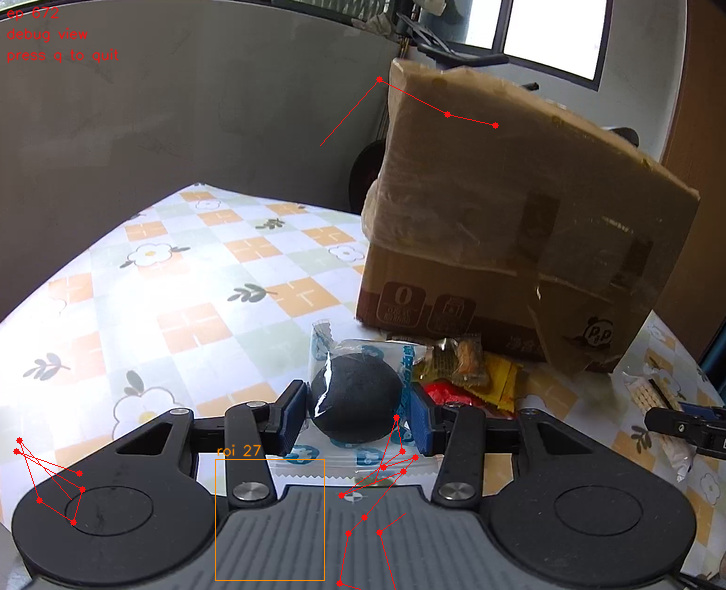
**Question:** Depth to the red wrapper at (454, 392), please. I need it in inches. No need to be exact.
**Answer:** 10 inches.

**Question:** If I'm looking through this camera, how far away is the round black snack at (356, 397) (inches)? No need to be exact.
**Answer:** 5 inches.

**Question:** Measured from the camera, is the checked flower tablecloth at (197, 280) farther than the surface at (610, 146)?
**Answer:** Yes.

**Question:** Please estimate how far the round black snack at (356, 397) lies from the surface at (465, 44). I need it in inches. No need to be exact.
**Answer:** 68 inches.

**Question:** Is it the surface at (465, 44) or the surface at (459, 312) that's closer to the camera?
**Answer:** The surface at (459, 312).

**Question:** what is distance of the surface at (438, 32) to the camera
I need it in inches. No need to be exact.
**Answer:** 51 inches.

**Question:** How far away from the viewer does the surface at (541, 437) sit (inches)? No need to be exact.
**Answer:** 3 inches.

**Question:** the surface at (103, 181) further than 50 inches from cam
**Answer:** No.

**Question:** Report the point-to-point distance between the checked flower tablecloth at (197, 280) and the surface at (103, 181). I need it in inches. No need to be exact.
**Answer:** 31 inches.

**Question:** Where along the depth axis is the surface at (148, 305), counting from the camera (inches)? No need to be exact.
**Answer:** 11 inches.

